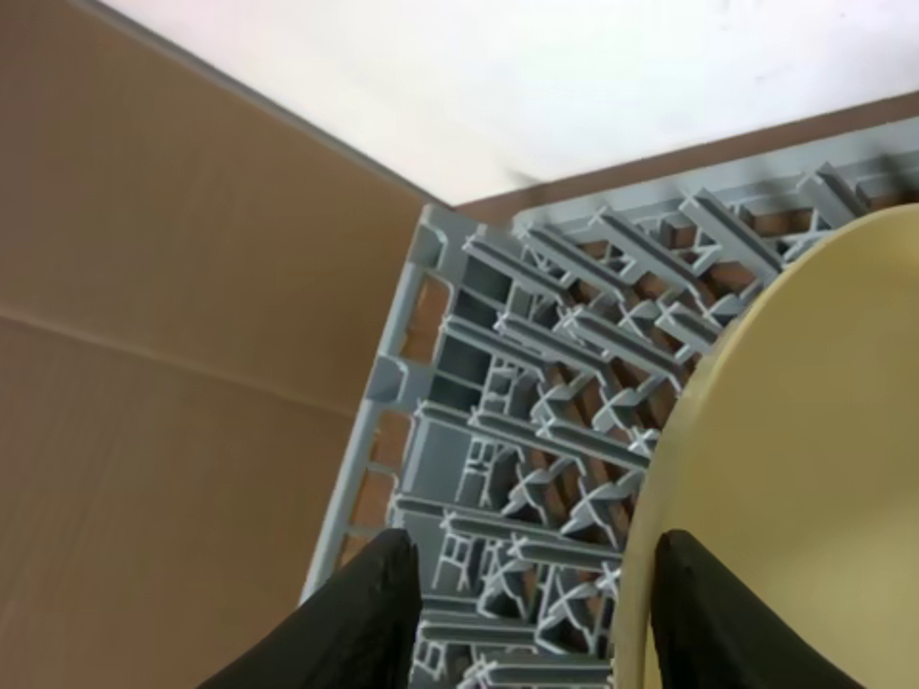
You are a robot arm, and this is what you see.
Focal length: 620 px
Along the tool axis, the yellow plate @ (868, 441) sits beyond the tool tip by 4.2 cm.
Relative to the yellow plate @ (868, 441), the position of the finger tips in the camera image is lower.
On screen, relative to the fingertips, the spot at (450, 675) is lower.
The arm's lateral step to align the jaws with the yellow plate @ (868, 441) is 7.6 cm right.
